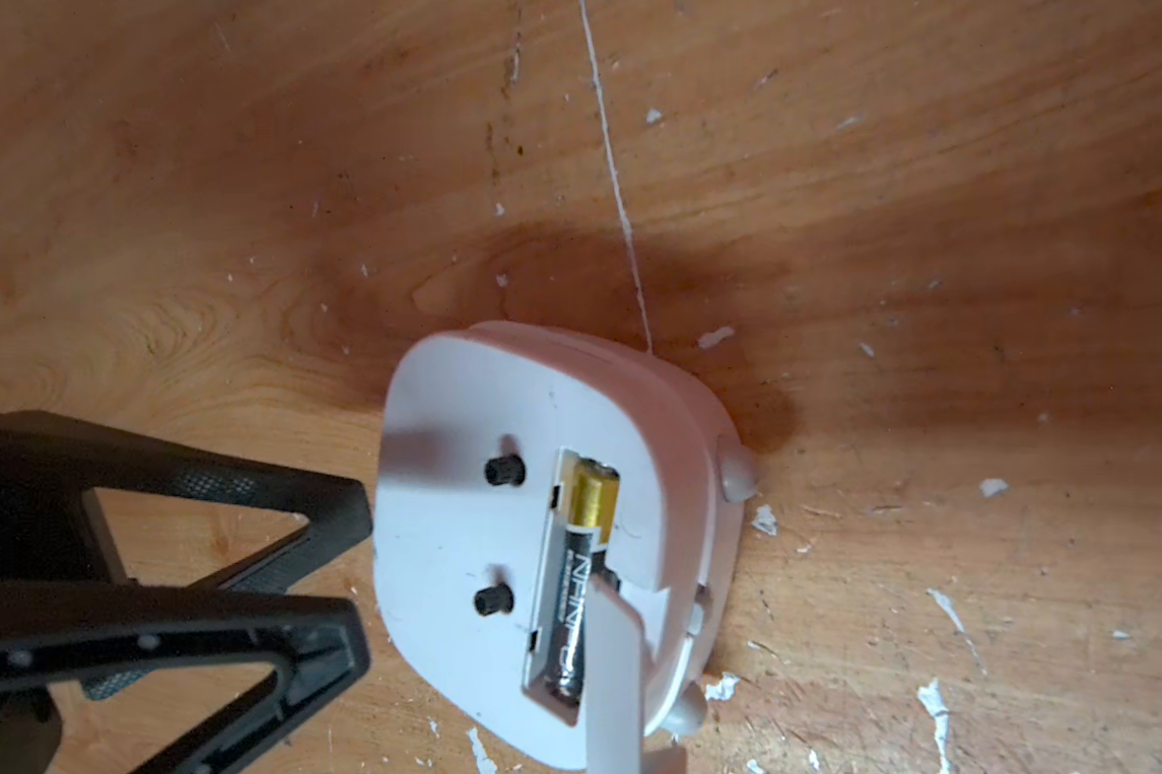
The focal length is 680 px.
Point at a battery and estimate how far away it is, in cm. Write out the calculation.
Location: (588, 500)
Opposite edges: (562, 701), (592, 460)
Apparent size = sqrt((592 - 562)^2 + (701 - 460)^2) = 243 px
Real size ≈ 5.5 cm
Depth = focal length * real size / apparent size = 680 * 5.5 / 243 = 15.4 cm
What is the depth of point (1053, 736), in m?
0.14
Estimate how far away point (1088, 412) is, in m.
0.13
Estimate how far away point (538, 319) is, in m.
0.20
